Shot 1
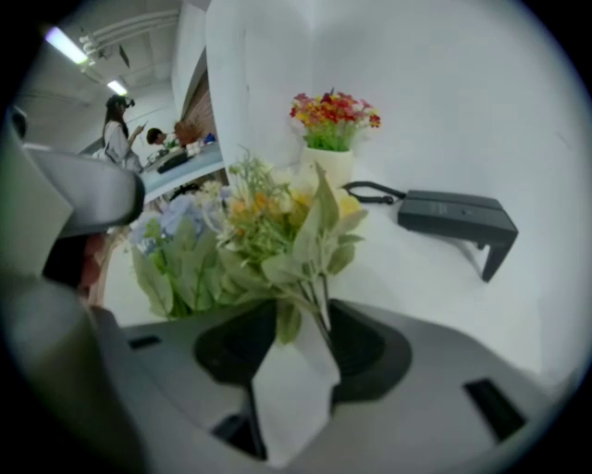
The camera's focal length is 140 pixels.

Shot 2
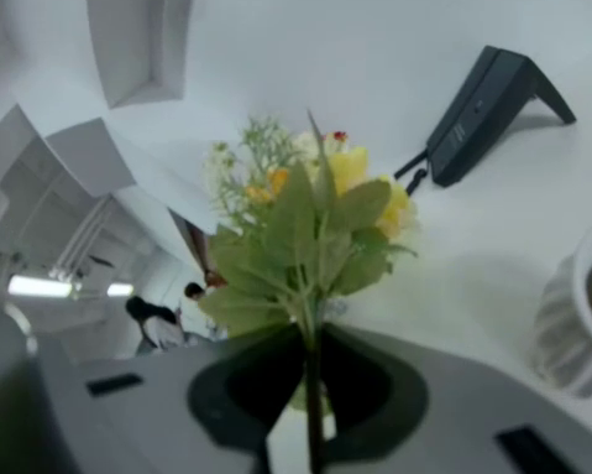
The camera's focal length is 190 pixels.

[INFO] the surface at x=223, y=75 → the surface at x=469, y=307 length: 0.577 metres
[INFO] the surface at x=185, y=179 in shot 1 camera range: 0.569 metres
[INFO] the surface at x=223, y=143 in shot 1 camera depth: 0.486 metres
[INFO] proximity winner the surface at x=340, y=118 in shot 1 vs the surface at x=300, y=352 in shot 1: the surface at x=300, y=352 in shot 1
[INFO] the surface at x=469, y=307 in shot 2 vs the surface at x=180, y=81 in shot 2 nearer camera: the surface at x=469, y=307 in shot 2
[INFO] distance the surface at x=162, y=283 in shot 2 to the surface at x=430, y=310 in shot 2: 5.967 metres
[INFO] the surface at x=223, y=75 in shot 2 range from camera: 0.329 metres
